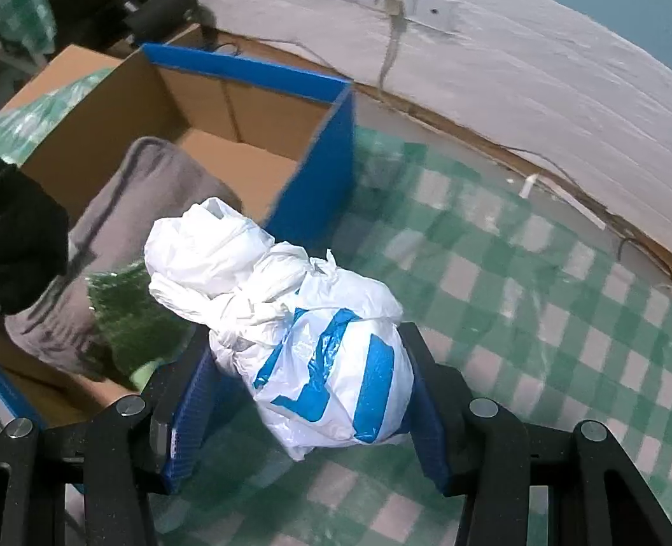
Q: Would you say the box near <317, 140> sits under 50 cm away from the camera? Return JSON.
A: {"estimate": true}
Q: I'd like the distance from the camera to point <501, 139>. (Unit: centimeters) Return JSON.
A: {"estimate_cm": 79.4}
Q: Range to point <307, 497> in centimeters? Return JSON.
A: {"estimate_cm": 24.8}
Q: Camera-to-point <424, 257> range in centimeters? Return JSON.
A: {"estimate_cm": 32.1}
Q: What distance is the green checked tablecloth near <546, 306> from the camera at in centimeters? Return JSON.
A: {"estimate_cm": 31.5}
